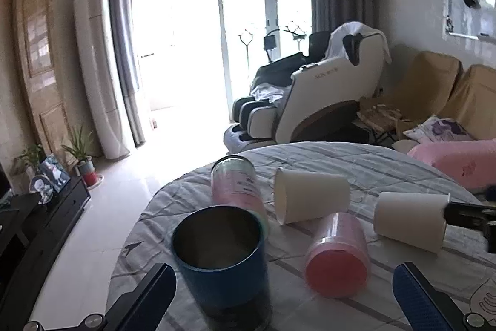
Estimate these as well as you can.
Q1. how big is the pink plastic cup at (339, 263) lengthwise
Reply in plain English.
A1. I'd guess 0.085 meters.

